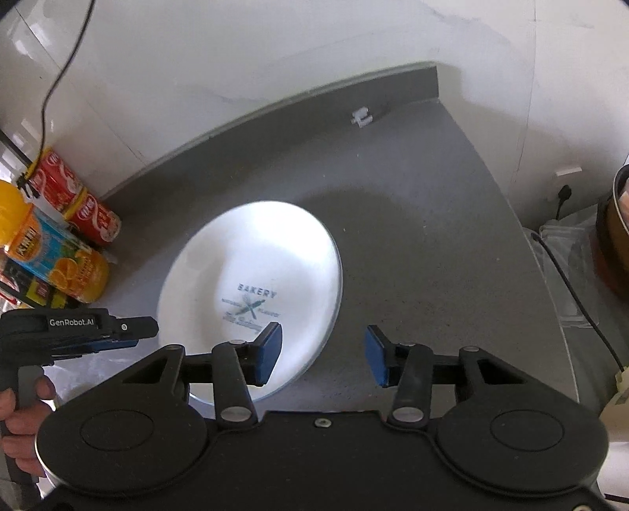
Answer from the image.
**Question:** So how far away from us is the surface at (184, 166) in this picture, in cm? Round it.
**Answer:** Depth: 37 cm.

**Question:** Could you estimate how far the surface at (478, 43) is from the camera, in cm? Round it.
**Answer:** Somewhere near 25 cm.

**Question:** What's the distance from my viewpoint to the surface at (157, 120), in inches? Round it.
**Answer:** Estimated at 12 in.

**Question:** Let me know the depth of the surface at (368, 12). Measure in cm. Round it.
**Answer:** 23 cm or so.

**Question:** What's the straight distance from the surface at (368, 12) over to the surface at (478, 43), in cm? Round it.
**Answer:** I get 15 cm.

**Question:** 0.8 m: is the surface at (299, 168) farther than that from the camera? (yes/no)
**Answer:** no

